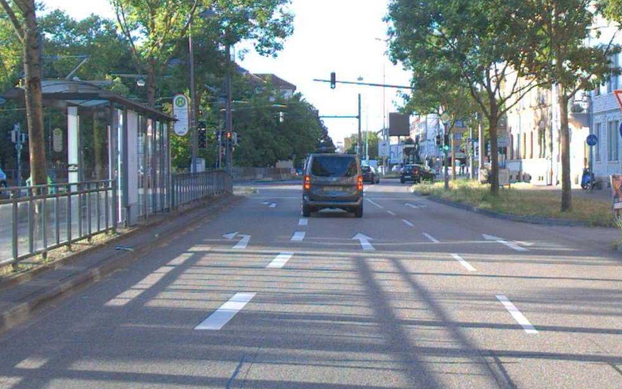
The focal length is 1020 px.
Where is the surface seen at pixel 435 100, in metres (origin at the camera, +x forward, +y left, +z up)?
(54.17, -6.66, 4.81)

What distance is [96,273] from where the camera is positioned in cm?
1410

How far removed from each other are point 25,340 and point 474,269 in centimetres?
815

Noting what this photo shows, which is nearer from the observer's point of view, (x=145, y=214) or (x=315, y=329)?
(x=315, y=329)

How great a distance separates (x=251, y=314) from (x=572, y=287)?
4.75m

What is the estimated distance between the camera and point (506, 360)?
8300mm

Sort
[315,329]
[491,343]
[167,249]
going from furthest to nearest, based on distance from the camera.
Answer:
1. [167,249]
2. [315,329]
3. [491,343]

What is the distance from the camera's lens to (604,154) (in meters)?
55.0

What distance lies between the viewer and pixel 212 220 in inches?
1191

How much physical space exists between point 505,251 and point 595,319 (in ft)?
28.4

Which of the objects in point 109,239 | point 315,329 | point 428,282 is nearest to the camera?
point 315,329

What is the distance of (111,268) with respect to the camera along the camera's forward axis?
1511 cm

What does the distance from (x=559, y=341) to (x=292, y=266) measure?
730 centimetres

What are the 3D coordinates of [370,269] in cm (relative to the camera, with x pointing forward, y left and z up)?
(1573, -92, -110)

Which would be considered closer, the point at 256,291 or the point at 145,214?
the point at 256,291

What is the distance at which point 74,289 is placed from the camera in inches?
501

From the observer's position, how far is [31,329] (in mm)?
10064

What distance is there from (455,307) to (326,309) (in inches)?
57.8

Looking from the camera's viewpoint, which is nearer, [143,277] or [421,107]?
[143,277]

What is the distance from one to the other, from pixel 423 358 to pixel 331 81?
4495 cm

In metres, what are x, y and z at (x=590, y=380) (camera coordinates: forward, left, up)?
(7.52, -2.09, -1.33)

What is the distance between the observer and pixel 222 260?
17.3 metres

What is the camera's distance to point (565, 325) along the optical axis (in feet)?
33.4
